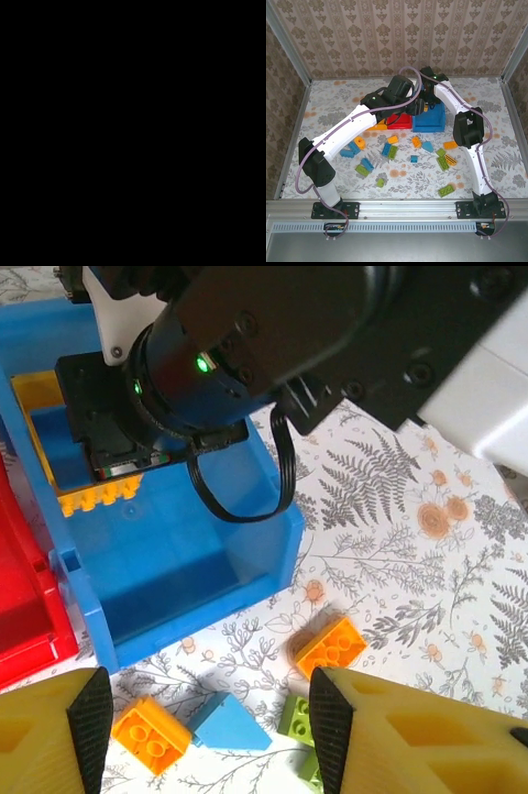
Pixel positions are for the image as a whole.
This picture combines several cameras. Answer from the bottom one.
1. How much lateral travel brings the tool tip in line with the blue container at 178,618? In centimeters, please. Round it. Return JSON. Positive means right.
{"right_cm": -2}
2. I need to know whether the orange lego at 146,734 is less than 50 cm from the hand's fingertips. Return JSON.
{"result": true}
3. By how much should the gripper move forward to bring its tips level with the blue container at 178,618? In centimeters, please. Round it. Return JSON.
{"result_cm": 17}
